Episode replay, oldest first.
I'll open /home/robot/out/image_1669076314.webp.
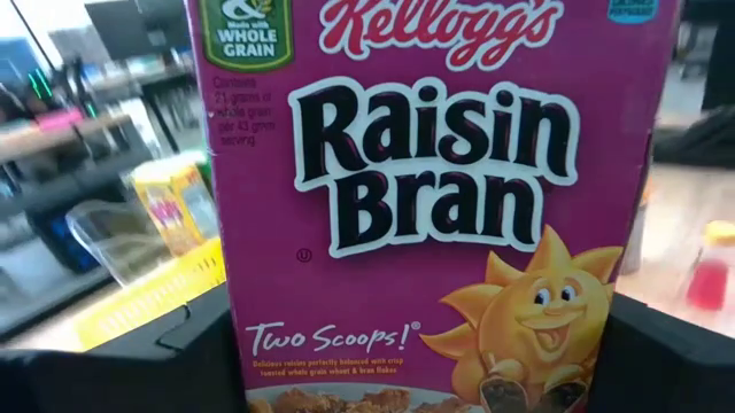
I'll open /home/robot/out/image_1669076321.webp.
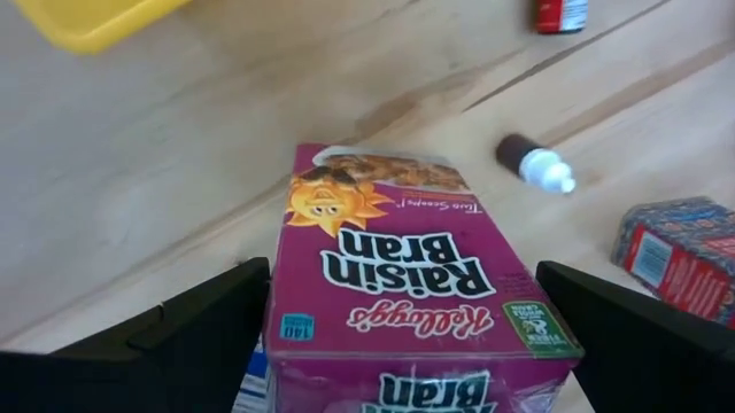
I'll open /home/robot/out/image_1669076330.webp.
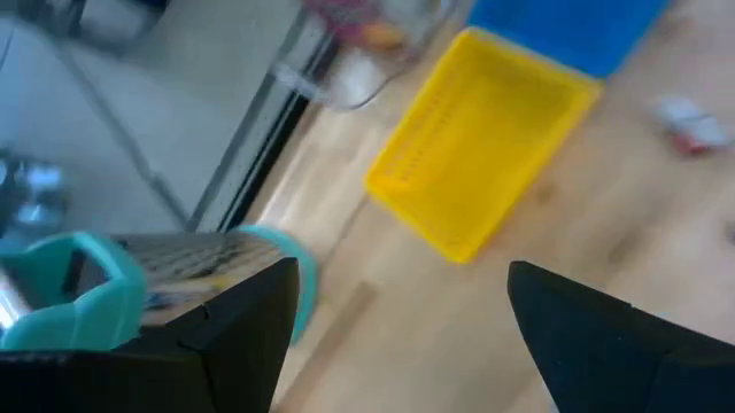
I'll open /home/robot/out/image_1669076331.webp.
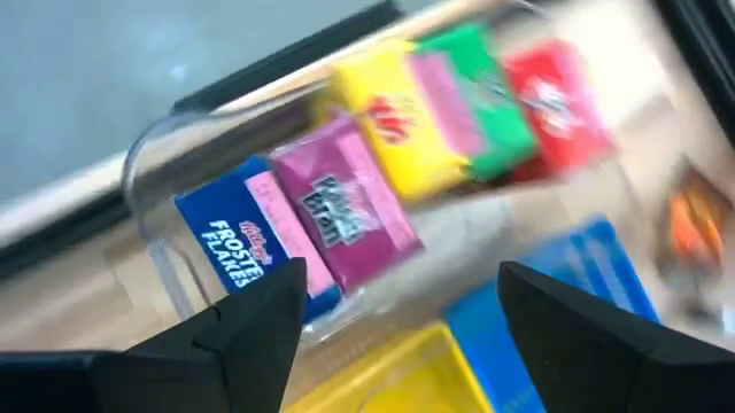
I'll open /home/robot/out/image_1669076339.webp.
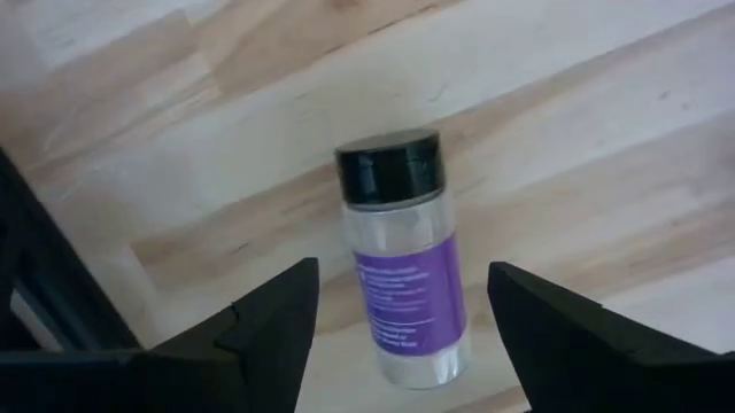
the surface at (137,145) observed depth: 180 mm
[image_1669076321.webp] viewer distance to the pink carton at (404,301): 83 mm
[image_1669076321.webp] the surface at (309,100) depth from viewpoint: 167 mm
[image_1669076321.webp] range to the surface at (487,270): 96 mm
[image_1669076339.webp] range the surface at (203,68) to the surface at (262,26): 33 mm
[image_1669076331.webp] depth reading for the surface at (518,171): 200 mm
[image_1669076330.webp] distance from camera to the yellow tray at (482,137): 330 mm
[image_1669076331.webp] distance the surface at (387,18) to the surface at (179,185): 213 mm
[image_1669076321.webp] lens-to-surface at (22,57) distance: 140 mm
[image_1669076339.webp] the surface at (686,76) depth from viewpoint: 167 mm
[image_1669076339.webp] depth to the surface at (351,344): 217 mm
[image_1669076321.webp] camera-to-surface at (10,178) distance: 159 mm
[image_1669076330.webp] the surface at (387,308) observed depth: 361 mm
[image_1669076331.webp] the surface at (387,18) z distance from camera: 313 mm
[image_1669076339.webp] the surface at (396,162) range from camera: 139 mm
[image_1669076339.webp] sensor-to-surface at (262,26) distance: 163 mm
